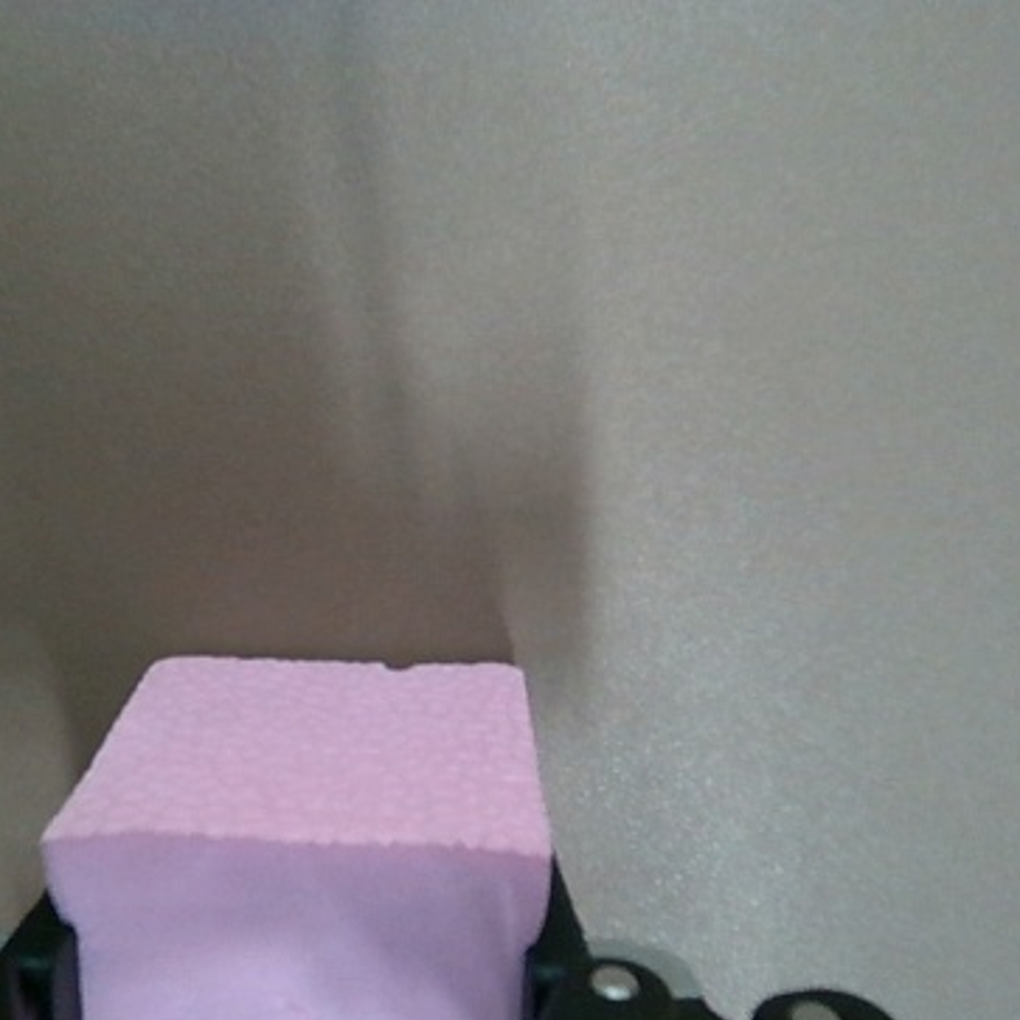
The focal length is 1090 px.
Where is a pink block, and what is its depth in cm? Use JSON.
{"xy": [296, 858], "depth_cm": 12.0}
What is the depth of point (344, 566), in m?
0.178
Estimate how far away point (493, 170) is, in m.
0.166
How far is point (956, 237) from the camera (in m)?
0.166
